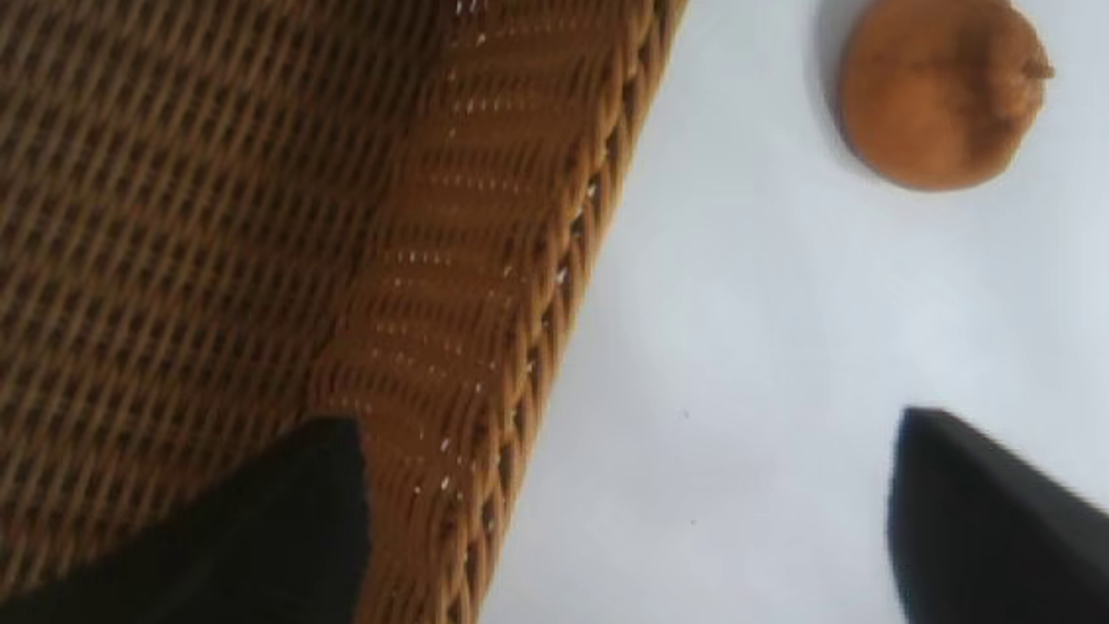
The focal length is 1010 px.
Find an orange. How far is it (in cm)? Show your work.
Location: (939, 77)
Opposite edges: (851, 29), (1030, 131)
Span in pixels = √((1030 - 851)² + (131 - 29)²) = 206 px
True span ≈ 8.0 cm
Depth = focal length × true span / span in pixels = 1010 × 8.0 / 206 = 39.2 cm
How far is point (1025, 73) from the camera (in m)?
0.381
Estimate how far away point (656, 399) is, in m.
0.383
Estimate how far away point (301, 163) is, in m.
0.294
